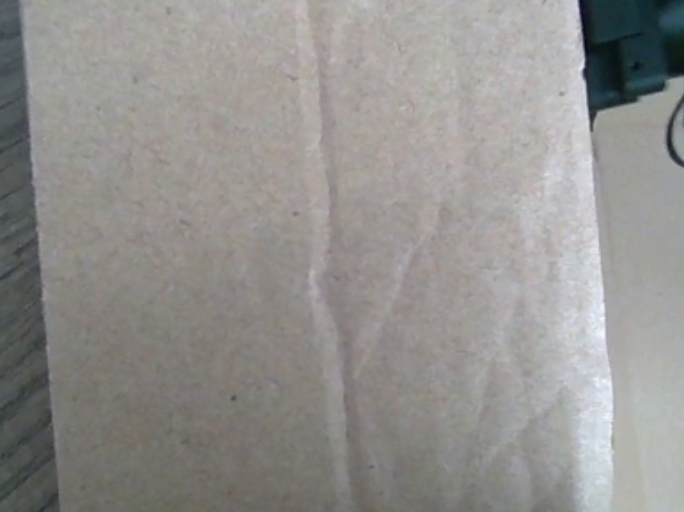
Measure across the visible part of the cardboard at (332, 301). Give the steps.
Physical span ≈ 5.9 cm
Edges: (46, 322), (599, 283)
Span in the image = √((599 - 46)² + (322 - 283)²) = 554 px
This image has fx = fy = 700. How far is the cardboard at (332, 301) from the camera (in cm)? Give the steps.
Distance from the camera = focal length × physical span / span in the image = 700 × 5.9 / 554 = 7.5 cm
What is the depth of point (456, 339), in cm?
7.5
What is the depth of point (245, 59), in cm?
7.3
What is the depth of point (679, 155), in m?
0.40
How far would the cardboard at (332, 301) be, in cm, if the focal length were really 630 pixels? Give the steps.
Distance from the camera = focal length × physical span / span in the image = 630 × 5.9 / 554 = 6.7 cm
